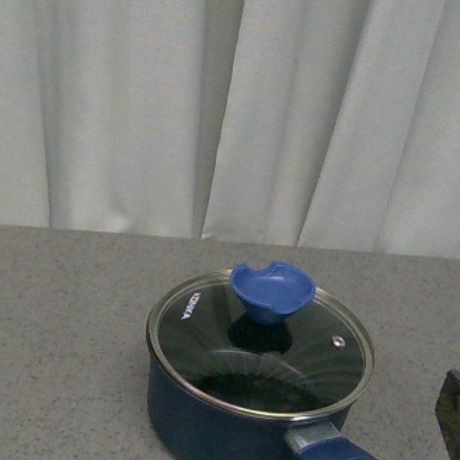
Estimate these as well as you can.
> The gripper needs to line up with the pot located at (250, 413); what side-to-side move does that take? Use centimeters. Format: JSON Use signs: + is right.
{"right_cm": 5.6}
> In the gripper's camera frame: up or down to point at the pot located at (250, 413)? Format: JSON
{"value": "down"}
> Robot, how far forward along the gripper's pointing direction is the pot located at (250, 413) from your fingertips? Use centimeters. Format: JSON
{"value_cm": 19.1}
